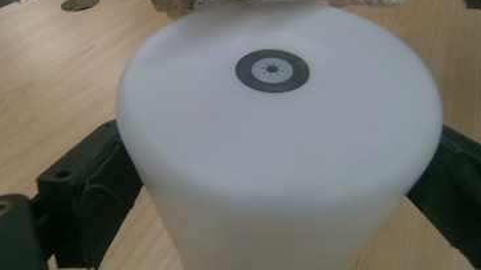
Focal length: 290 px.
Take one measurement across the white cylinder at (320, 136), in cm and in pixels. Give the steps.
Physical size ≈ 6.0 cm
Edges: (121, 136), (440, 136)
Size in pixels = 440 - 121 = 319 px
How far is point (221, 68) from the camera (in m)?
0.064
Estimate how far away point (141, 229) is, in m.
0.166
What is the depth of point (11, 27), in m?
0.339
